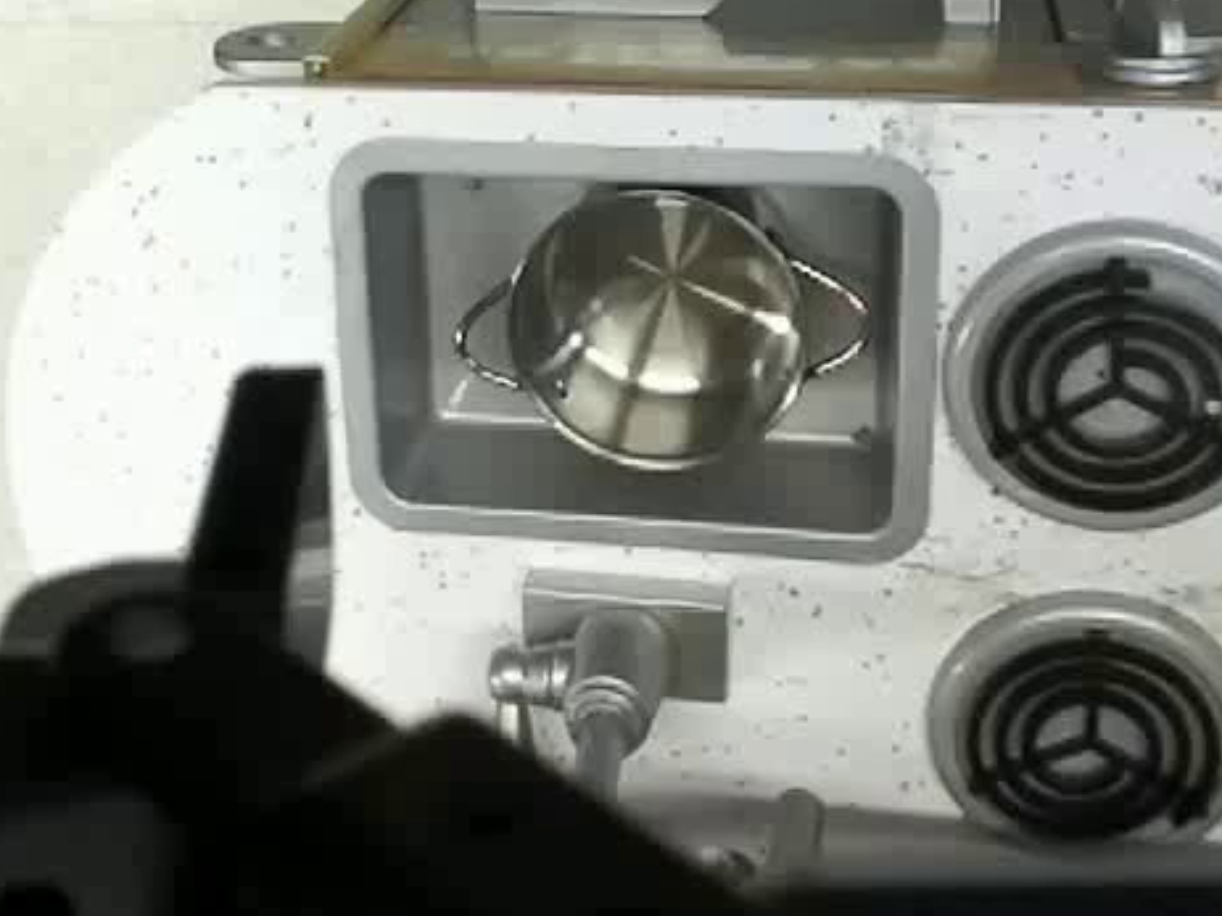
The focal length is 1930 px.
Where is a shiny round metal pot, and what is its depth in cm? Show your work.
Pixel: (655, 294)
Opposite edges: (539, 238), (779, 415)
Size in the image = √((779 − 539)² + (415 − 238)²) = 298 px
Actual size ≈ 13.2 cm
Depth = focal length × actual size / size in the image = 1930 × 13.2 / 298 = 85.5 cm
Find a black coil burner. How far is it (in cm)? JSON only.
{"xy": [1101, 761], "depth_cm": 83.7}
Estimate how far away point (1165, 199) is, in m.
0.755
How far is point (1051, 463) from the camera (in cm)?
79.6
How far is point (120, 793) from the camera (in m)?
0.106
